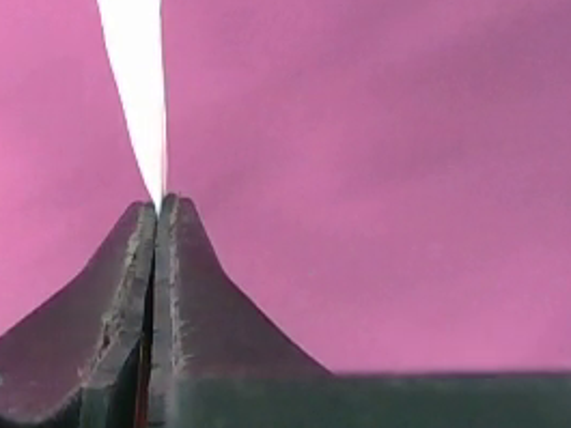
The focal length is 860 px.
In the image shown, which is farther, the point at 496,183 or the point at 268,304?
the point at 268,304

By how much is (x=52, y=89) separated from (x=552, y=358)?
149 millimetres

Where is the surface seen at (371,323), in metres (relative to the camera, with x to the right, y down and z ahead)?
(0.022, 0.028, 0.233)

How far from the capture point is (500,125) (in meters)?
0.21

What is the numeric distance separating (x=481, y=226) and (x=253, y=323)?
5.37 inches

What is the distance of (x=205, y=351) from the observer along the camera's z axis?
84 millimetres

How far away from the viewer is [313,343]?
0.783 ft

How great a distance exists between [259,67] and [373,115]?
0.103 feet

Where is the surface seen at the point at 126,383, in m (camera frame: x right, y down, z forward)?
(-0.014, 0.015, 0.075)

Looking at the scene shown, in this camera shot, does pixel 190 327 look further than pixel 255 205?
No

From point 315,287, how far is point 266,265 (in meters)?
0.01

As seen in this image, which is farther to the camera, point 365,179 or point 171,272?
point 365,179

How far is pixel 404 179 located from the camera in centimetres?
21.9

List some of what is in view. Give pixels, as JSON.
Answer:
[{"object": "thin white slip", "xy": [134, 72]}]

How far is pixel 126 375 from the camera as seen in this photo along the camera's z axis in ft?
0.26

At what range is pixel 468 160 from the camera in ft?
0.70

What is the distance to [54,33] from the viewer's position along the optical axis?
0.23 meters

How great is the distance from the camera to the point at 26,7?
0.743 ft
